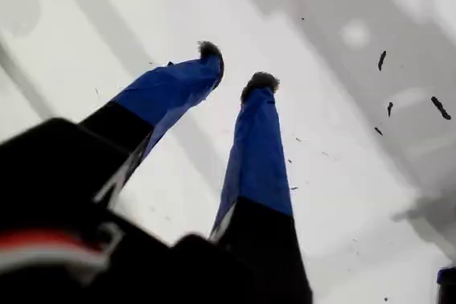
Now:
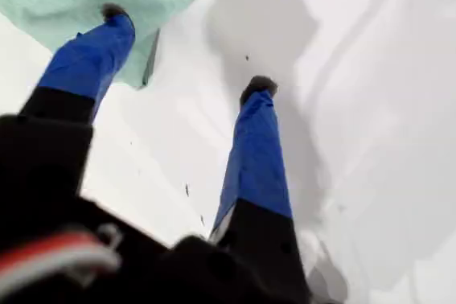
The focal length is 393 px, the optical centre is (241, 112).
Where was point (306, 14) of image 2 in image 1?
out of view
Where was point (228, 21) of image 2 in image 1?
out of view
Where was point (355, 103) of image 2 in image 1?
out of view
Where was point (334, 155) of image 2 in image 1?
out of view
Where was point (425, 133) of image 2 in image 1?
out of view
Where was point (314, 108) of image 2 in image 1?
out of view
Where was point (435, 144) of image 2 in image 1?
out of view
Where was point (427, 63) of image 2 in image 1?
out of view
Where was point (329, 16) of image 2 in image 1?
out of view
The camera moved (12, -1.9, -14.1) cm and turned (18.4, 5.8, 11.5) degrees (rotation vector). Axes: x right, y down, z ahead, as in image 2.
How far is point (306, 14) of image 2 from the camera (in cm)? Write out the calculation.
Same point in image 1: out of view, so can't triangulate
Depth ≈ 26.0 cm
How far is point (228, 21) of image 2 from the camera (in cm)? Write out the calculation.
Same point in image 1: out of view, so can't triangulate
Depth ≈ 27.8 cm
